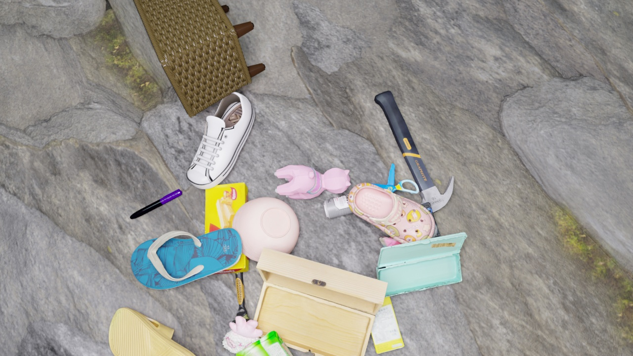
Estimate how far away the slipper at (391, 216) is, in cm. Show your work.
Edges: (348, 194), (435, 232)
Physical size across the view ~ 19.9 cm
Size in the image = sqrt((435 - 348)**2 + (232 - 194)**2) = 95 px
Focal length ~ 450 px
Depth = focal length * physical size / size in the image = 450 * 19.9 / 95 = 94.3 cm
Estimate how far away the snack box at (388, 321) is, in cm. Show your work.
Edges: (384, 297), (399, 348)
Physical size across the view ~ 11.5 cm
Size in the image = sqrt((399 - 384)**2 + (348 - 297)**2) = 53 px
Depth = focal length * physical size / size in the image = 450 * 11.5 / 53 = 97.6 cm
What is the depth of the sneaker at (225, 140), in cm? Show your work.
Edges: (242, 95), (197, 188)
Physical size across the view ~ 23.8 cm
Size in the image = sqrt((242 - 197)**2 + (188 - 95)**2) = 103 px
Depth = focal length * physical size / size in the image = 450 * 23.8 / 103 = 104.0 cm
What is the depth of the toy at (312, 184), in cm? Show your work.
Edges: (278, 178), (350, 178)
Physical size across the view ~ 16.2 cm
Size in the image = 350 - 278 = 72 px
Depth = focal length * physical size / size in the image = 450 * 16.2 / 72 = 101.2 cm
